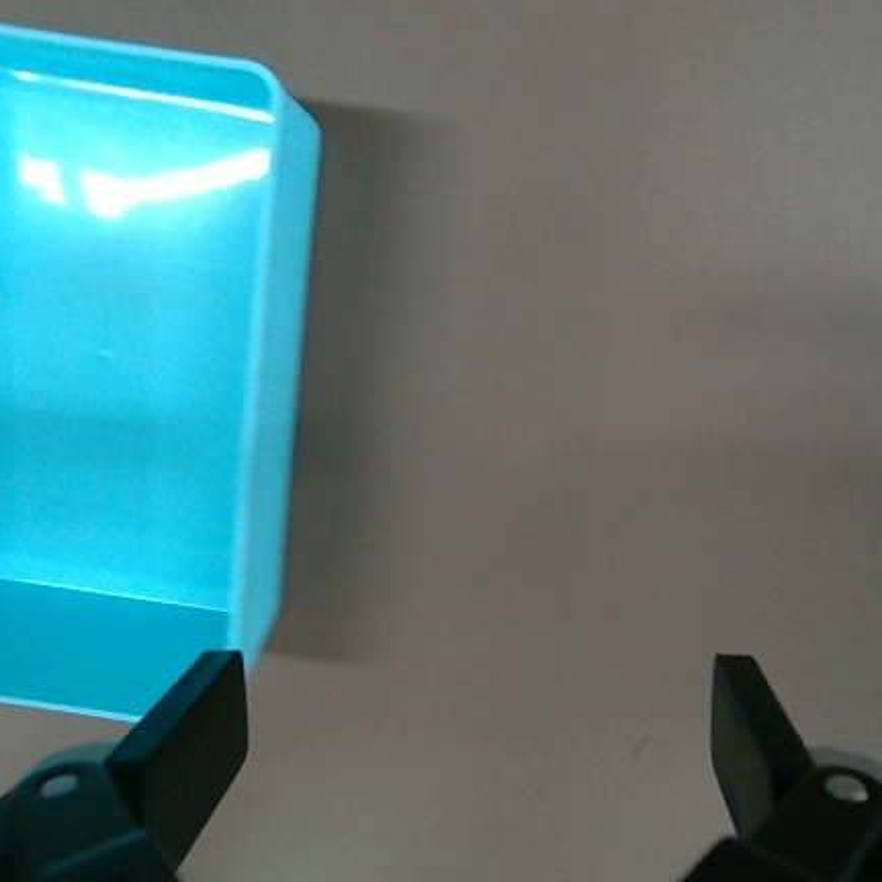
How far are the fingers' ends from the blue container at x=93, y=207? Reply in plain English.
From the fingertips, the distance to the blue container at x=93, y=207 comes to 39.5 cm.

